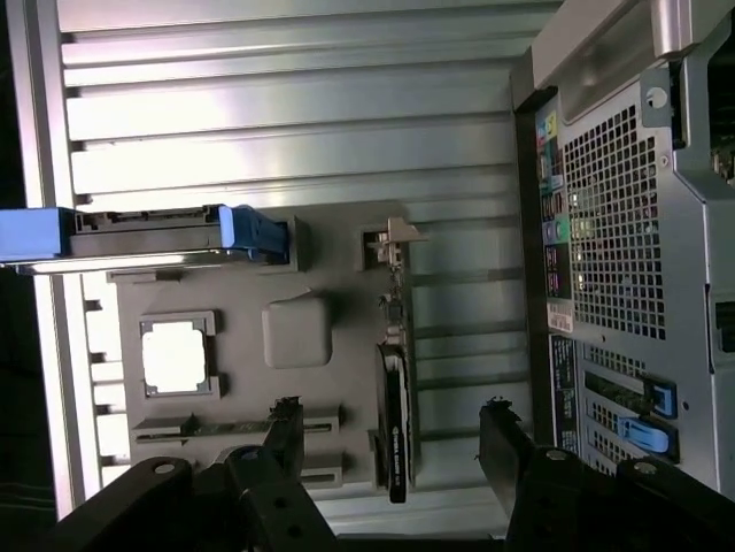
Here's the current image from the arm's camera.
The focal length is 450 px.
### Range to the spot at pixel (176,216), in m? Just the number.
0.186

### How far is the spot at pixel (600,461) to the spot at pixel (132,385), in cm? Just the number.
33.8

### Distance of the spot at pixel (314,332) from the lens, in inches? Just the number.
7.8

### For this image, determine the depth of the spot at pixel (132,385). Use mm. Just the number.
333

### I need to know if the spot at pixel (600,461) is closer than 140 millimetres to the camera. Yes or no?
no

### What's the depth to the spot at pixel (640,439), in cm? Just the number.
21.5

